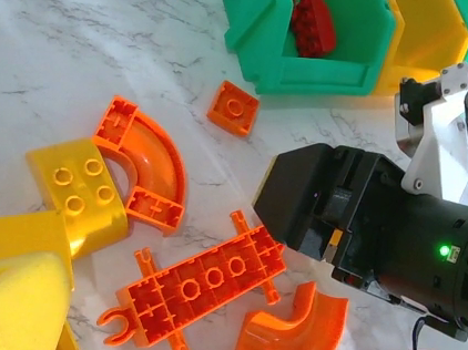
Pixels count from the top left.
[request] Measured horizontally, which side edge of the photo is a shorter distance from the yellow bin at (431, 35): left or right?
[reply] Right.
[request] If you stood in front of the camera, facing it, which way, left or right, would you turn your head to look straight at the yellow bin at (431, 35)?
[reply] Left.
